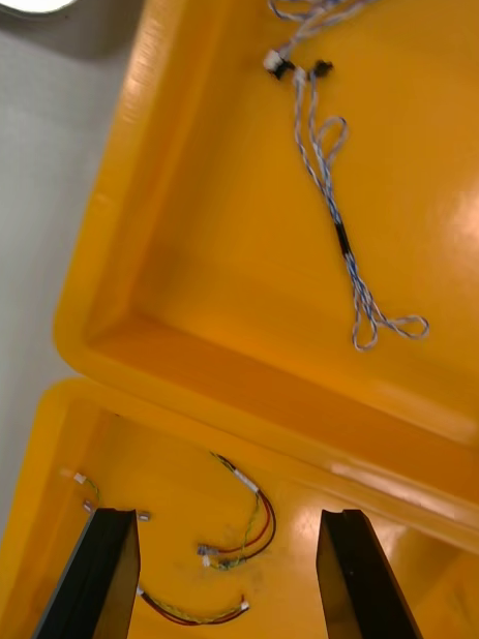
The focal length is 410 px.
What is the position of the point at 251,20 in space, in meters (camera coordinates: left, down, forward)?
(-0.007, -0.159, 0.216)

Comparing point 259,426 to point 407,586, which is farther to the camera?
point 407,586

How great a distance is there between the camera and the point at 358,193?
0.788 feet

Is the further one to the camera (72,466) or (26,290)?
(72,466)

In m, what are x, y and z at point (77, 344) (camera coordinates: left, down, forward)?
(0.084, 0.013, 0.209)

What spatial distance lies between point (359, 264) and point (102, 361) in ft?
0.53

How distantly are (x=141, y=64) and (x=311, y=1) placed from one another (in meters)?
0.11

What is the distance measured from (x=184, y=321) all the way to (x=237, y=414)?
0.264ft

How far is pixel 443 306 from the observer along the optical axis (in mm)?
257

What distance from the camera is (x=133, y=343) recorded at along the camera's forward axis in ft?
0.77

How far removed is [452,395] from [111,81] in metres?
0.29

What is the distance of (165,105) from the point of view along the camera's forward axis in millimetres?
184

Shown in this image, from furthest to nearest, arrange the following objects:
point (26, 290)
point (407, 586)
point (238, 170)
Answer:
point (407, 586)
point (26, 290)
point (238, 170)

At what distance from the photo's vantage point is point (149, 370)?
21.6 cm

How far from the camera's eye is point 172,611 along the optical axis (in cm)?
34.7

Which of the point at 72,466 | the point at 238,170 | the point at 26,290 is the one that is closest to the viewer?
the point at 238,170

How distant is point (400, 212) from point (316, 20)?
11.2cm

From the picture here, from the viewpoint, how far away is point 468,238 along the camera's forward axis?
9.63 inches

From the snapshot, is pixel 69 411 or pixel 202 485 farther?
pixel 202 485

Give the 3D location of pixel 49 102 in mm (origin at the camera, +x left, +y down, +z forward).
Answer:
(112, -127, 236)

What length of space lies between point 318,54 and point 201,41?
0.206 feet

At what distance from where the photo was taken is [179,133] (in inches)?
9.18

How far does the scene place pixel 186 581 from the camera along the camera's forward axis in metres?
0.34
